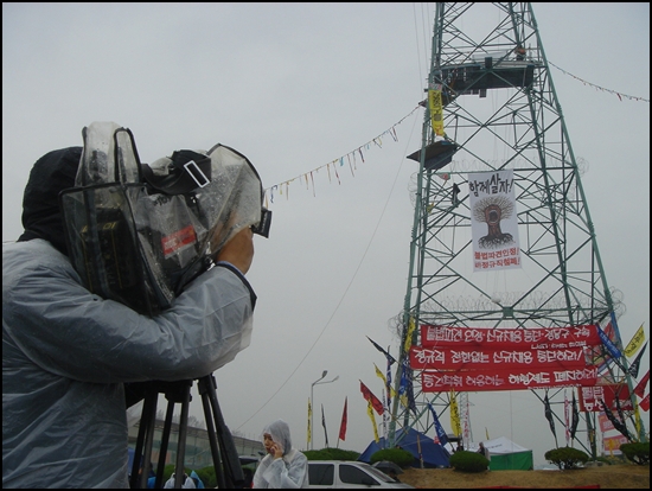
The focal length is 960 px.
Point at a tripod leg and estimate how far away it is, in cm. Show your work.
Position in the image: (222, 435)
Edges: (205, 376), (237, 486)
Span in pixels = sqrt((237 - 205)^2 + (486 - 376)^2) = 115 px
True span ≈ 39.7 cm
Depth = focal length * true span / span in pixels = 960 * 39.7 / 115 = 331.4 cm
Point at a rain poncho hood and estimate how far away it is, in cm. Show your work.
Position in the image: (48, 196)
Edges: (38, 237), (61, 148)
Span in pixels = sqrt((61 - 38)^2 + (237 - 148)^2) = 92 px
True span ≈ 30.4 cm
Depth = focal length * true span / span in pixels = 960 * 30.4 / 92 = 317.2 cm
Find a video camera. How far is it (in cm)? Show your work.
Position in the image: (154, 215)
Edges: (66, 236), (261, 191)
Span in pixels = sqrt((261 - 66)^2 + (236 - 191)^2) = 200 px
True span ≈ 63.8 cm
Depth = focal length * true span / span in pixels = 960 * 63.8 / 200 = 306.2 cm
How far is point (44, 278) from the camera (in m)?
2.975
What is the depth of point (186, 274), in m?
3.212
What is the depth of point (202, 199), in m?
3.273
